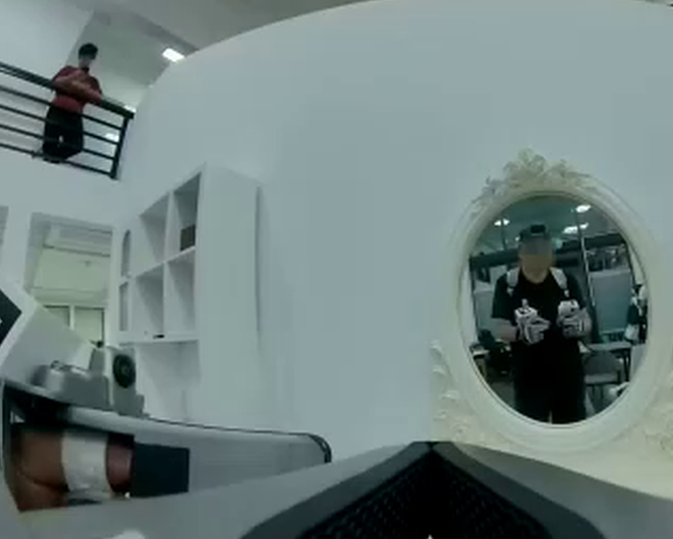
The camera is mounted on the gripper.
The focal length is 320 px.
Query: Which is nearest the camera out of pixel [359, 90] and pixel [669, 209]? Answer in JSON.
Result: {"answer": "pixel [669, 209]"}
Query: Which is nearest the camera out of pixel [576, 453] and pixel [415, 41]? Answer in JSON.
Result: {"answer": "pixel [576, 453]"}
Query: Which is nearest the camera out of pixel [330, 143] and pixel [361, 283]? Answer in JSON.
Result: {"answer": "pixel [361, 283]"}
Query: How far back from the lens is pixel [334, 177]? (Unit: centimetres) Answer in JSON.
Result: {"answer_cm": 109.4}
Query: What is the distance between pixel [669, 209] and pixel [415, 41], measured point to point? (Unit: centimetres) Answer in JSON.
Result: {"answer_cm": 93.3}
